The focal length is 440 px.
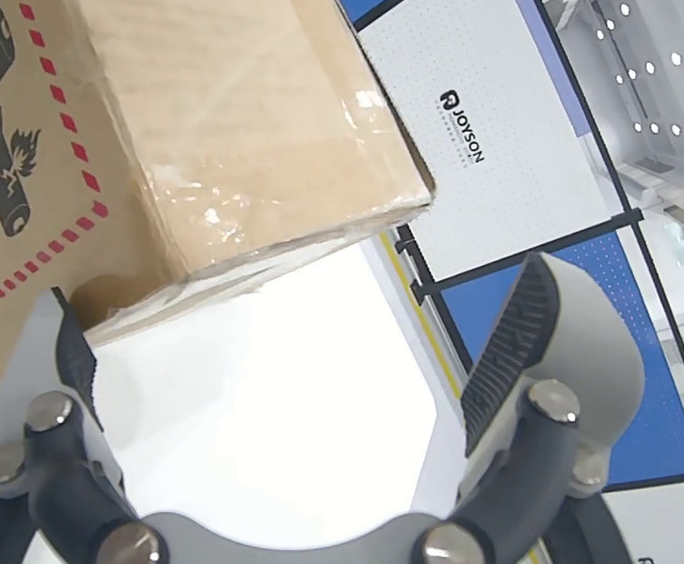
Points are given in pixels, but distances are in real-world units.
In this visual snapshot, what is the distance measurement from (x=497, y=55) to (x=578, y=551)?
2.453m

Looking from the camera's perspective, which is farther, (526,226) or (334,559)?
(526,226)

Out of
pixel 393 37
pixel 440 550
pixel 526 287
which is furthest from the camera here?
pixel 393 37

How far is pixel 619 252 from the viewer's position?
7.179ft

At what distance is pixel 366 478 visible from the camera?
427 millimetres

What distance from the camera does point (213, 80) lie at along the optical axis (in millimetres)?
122

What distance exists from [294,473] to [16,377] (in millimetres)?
294

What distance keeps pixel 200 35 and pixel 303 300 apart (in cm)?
32.1

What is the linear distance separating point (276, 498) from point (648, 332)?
2.492m

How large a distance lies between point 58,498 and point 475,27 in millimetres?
2512

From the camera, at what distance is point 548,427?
77 mm

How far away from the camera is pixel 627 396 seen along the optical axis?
0.084 m

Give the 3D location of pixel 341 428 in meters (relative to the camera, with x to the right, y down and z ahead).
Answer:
(-0.003, 0.135, 0.420)

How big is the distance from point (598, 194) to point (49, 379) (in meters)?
2.493

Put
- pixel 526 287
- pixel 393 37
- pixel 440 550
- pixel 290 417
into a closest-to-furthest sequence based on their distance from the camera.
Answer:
pixel 440 550, pixel 526 287, pixel 290 417, pixel 393 37

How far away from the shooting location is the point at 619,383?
8.4 centimetres

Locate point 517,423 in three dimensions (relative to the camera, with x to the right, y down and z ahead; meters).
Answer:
(0.029, 0.024, 0.079)

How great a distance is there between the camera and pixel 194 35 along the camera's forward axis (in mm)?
121

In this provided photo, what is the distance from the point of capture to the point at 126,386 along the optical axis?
258 mm

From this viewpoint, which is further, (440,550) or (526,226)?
(526,226)

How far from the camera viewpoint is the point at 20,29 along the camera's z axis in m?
0.110

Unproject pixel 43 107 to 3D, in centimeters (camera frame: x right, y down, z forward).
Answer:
(-8.5, -4.8, 11.2)

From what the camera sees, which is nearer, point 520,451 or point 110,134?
point 520,451
